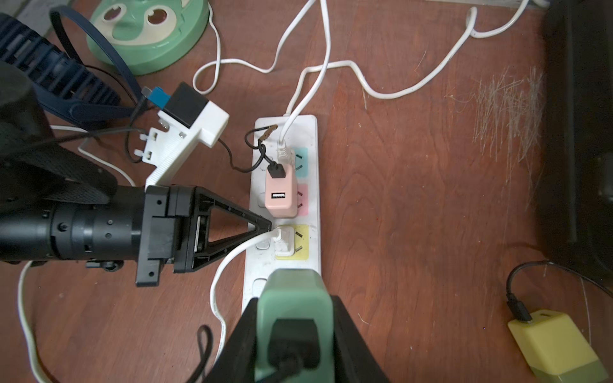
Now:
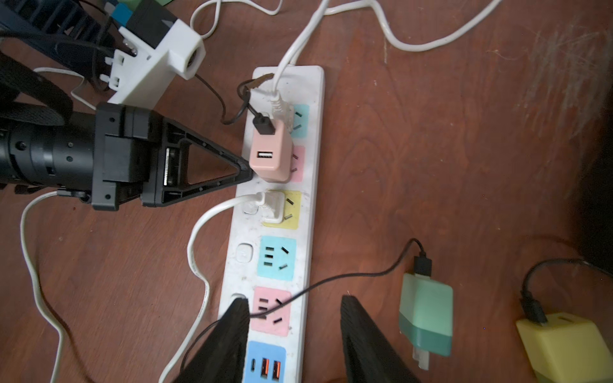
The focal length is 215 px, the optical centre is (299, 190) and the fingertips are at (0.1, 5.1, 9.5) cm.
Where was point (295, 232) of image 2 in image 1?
[306, 262]
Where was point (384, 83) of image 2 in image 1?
[367, 125]
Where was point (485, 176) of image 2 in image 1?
[460, 197]
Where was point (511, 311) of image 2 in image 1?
[502, 314]
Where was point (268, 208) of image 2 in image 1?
[283, 243]
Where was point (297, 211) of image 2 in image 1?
[306, 242]
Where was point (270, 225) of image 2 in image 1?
[282, 258]
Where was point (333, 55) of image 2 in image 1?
[321, 104]
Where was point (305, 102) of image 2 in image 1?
[304, 146]
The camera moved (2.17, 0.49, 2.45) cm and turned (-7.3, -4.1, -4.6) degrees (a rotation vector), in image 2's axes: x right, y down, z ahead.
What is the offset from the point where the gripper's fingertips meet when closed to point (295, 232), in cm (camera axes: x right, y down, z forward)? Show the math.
Same point in image 1: (306, 262)
Lens distortion: small
With the camera's turn undone = (306, 262) rotated by (7.3, 4.1, 4.6) degrees = (316, 234)
Shift in x = 316 - 295 = 21 px
Pixels from centre = 316 - 299 = 17 px
Depth = (focal length · move right - pixels from centre · move ahead) / shift = (215 · 2.17 - 17 · 2.45) / 21 = (466.55 - 41.65) / 21 = 424.9 / 21 = 20.2 cm
Right of the camera ≈ -0.4 cm
Down from the camera ≈ 3.7 cm
Offset = (right, down, depth) - fingertips = (-0.4, 3.7, 20.2) - (0.1, 5.1, 9.5) = (-0.5, -1.4, 10.7) cm
Between the fingers? no
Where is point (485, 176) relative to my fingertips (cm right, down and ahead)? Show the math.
Same point in image 1: (460, 197)
Lens distortion: small
With the camera's turn undone = (460, 197) rotated by (7.3, 4.1, 4.6) degrees = (485, 184)
Shift in y = 184 - 176 = 8 px, too small to triangulate
Depth ≈ 20.3 cm
Right of the camera = (x - centre x) · depth / focal length = (485 - 299) · 20.3 / 215 = 17.6 cm
Down from the camera = (y - centre y) · depth / focal length = (176 - 190) · 20.3 / 215 = -1.3 cm
Offset = (right, down, depth) - fingertips = (17.6, -1.3, 20.3) - (0.1, 5.1, 9.5) = (17.5, -6.4, 10.8) cm
Between the fingers? no
